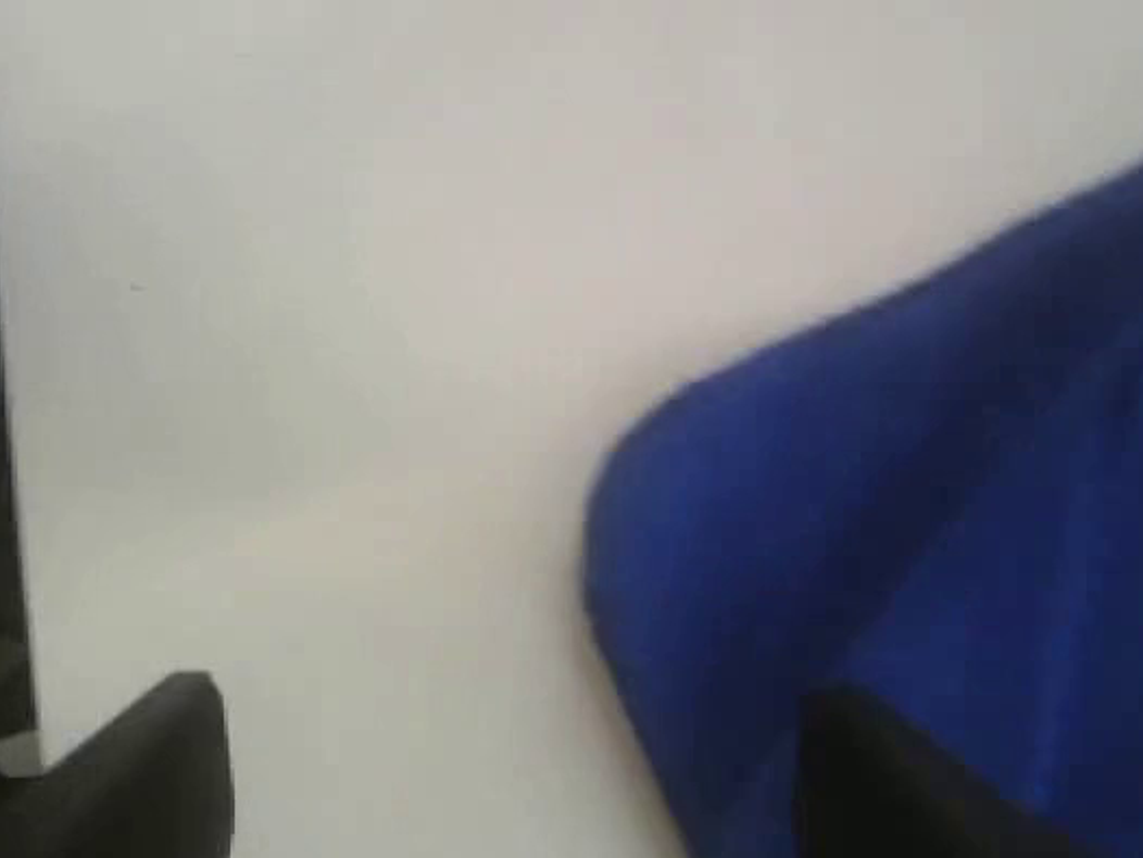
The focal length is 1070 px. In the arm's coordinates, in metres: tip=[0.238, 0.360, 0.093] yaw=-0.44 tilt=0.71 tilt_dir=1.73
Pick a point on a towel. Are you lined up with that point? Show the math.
Towel: at (948, 500)
Where the gripper would land if it went straight down: (690, 743)
Offset right in the image ≈ 0.044 m
Offset up in the image ≈ 0.042 m
Image right, in the arm's axes = (cos(yaw), sin(yaw)) = (cos(-0.44), sin(-0.44)) = (0.905, -0.426)
Image up, in the arm's axes = (-sin(yaw), cos(yaw)) = (0.426, 0.905)
Move = offset right * image right + offset up * image up = 0.044 * (0.905, -0.426) + 0.042 * (0.426, 0.905) = (0.058, 0.019) m
Goal = tip + move = (0.238, 0.360) + (0.058, 0.019) = (0.296, 0.379) m
Distance to move = sqrt(0.058^2 + 0.019^2) = 0.061 m
Lined up (within 0.02 m)? 0.061 >= 0.02, so no
